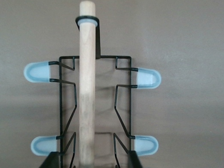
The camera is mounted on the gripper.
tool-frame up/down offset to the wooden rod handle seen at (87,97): 2.5 inches up
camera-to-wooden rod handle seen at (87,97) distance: 5.3 inches
